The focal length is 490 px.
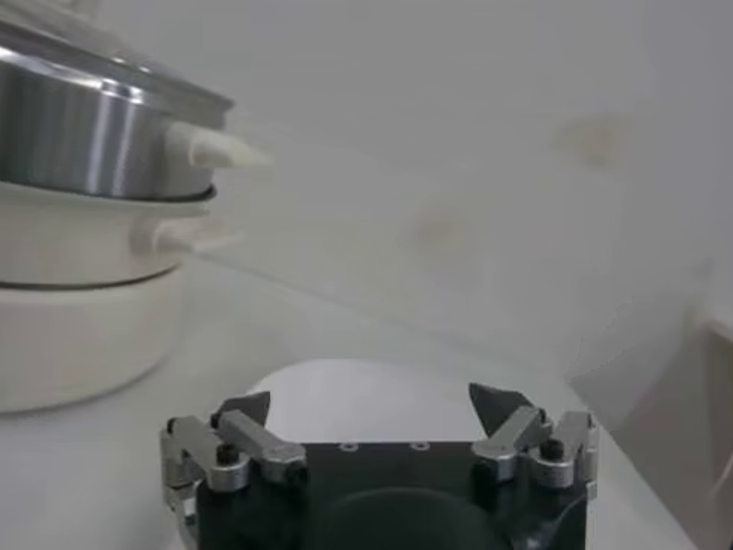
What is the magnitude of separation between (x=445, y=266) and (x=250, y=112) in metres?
0.337

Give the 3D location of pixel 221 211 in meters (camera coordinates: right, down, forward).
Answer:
(-0.203, -0.088, 0.681)

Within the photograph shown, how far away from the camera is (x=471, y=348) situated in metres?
0.700

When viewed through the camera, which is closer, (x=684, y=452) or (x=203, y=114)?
(x=203, y=114)

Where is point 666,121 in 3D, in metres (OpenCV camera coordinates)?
(0.379, -0.193, 0.633)

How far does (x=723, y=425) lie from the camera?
28.23 inches

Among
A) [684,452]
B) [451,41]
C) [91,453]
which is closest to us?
[91,453]

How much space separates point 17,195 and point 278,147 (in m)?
0.441

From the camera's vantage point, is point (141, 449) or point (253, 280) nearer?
point (141, 449)

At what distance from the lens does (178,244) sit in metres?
0.300

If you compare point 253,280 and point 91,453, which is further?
point 253,280

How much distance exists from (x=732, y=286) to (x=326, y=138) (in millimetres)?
583

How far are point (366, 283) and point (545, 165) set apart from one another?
0.284m

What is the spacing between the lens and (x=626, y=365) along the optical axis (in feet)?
2.315

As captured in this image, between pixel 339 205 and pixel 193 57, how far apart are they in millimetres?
276

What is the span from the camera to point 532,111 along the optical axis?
2.091 ft

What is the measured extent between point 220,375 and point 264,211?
1.015 ft

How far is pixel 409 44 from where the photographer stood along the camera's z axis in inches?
24.66

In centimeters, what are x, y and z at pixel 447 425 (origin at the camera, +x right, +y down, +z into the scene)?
(7.4, 13.9, 45.5)

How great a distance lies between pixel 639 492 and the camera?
46.8cm

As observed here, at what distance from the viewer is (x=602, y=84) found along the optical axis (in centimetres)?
62.7

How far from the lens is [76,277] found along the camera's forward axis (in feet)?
0.931

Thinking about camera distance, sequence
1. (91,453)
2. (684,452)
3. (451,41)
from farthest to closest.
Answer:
(684,452) > (451,41) > (91,453)
